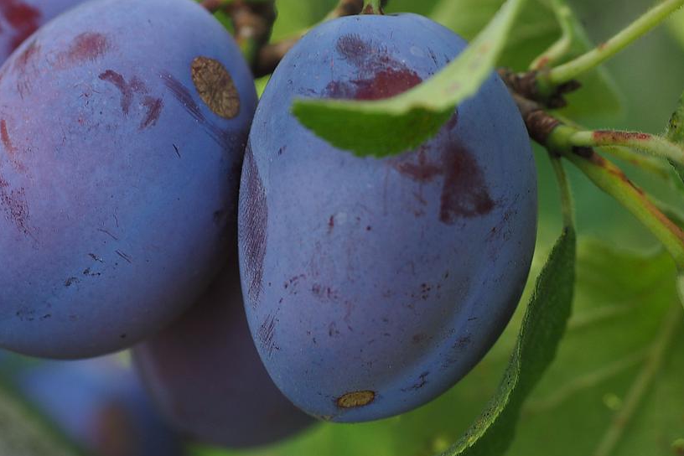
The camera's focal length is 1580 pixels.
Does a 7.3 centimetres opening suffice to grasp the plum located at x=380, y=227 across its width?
Yep
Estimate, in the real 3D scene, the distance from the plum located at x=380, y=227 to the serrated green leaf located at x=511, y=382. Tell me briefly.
The distance is about 2.2 centimetres.
